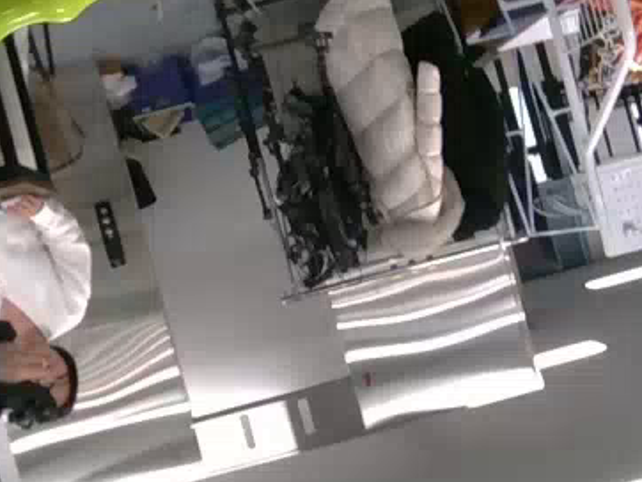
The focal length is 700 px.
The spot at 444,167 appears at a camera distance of 133.6 in.
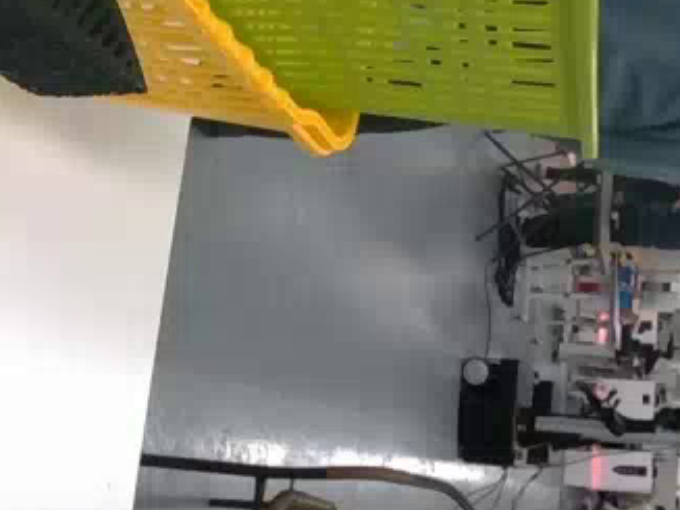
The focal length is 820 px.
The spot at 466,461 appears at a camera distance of 176.2 in.
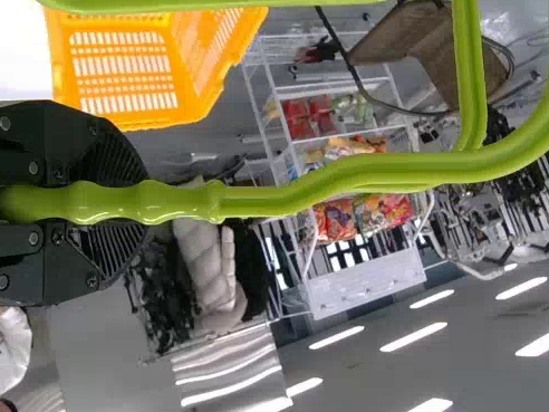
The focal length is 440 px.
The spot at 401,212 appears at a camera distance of 93.1 in.
